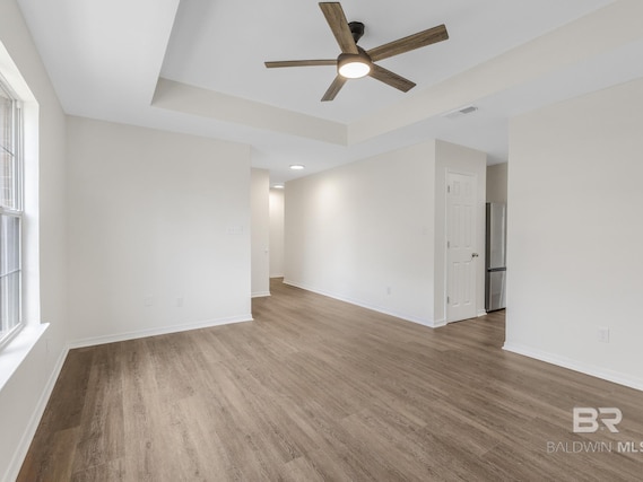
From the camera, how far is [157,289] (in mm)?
3936

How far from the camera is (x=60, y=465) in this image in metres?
1.76

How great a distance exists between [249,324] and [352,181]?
2.96 m

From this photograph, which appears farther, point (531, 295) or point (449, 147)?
point (449, 147)

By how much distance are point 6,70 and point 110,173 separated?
1838mm

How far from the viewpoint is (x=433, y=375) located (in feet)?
9.40

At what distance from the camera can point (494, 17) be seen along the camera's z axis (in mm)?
2231

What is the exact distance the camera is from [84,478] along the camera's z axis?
1.67 meters

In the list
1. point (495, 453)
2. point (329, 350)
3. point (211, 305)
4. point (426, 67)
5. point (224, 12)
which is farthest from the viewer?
point (211, 305)

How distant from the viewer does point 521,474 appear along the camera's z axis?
1.68 m

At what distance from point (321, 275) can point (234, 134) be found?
3432 millimetres

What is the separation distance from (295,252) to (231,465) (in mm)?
5772

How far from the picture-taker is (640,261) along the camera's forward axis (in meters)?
2.58

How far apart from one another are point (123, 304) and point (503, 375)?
400cm

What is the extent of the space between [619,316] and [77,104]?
5.28 metres

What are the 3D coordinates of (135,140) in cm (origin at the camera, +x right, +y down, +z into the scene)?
(-216, -116, 377)

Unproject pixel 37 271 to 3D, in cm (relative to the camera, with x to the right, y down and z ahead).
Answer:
(-203, 22, 234)

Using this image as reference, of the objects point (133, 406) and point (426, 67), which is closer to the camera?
point (133, 406)

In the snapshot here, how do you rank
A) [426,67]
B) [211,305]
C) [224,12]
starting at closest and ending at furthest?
[224,12] < [426,67] < [211,305]

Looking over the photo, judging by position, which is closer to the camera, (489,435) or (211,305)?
(489,435)

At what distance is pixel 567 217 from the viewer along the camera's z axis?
300cm

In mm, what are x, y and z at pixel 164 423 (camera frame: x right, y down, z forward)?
(-1035, 1207, 2144)

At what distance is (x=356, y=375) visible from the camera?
113 inches
